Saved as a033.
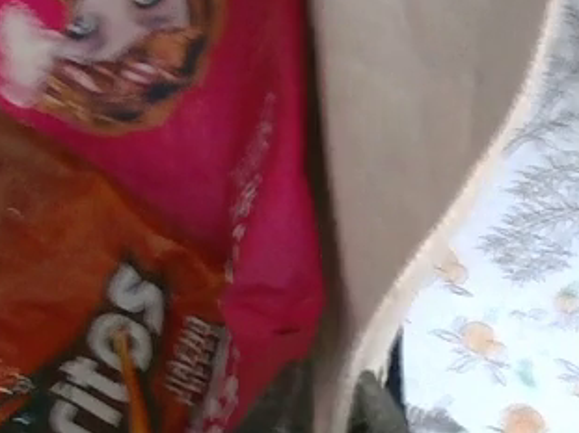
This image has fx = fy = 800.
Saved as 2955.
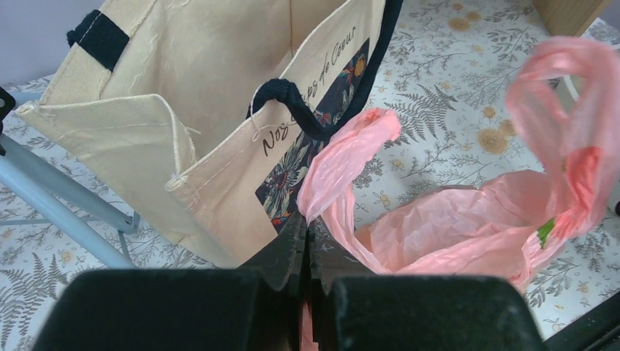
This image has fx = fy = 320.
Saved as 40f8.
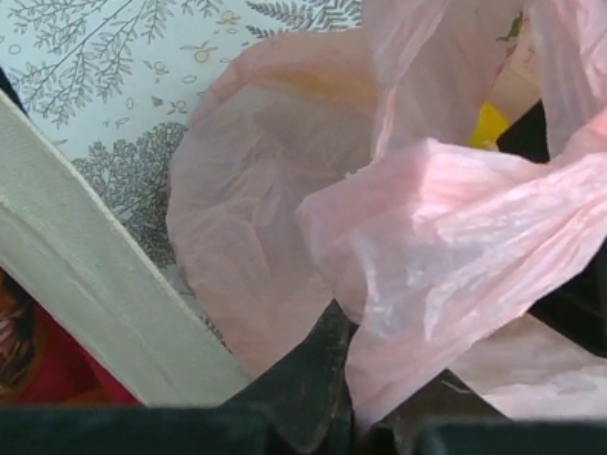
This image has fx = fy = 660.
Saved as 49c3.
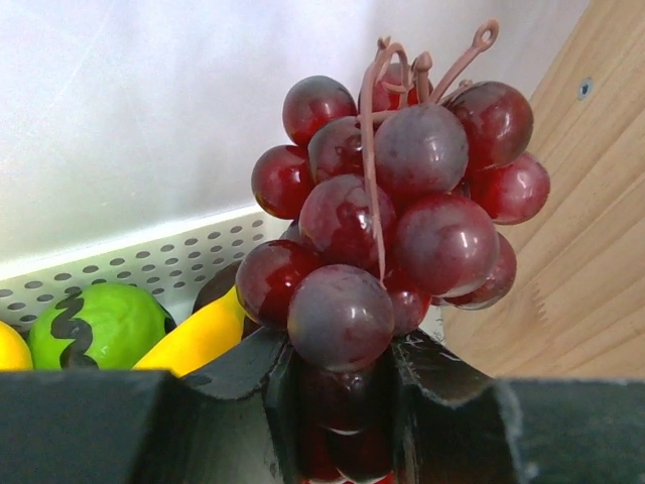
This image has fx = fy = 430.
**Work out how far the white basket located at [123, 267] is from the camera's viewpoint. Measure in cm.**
27.4 cm

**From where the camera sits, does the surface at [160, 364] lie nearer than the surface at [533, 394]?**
no

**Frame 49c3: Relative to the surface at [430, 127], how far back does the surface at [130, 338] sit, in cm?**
14.4 cm

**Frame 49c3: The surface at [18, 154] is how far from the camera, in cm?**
19.2 cm

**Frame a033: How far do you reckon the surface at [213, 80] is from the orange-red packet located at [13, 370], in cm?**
13.2 cm

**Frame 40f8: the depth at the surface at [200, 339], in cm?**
17.1 cm

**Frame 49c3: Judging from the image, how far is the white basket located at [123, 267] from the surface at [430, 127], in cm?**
23.6 cm

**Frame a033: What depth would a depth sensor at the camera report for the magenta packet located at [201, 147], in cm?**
31.3 cm

